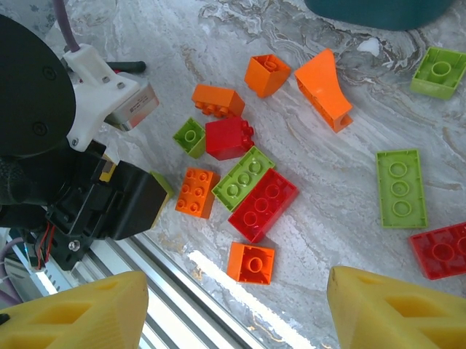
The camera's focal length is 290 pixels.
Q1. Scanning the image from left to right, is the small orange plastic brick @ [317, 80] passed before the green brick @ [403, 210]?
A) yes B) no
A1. A

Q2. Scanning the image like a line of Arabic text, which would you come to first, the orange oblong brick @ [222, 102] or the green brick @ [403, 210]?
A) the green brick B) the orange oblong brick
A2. A

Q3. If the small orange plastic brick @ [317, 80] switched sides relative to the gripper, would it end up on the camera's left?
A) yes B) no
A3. A

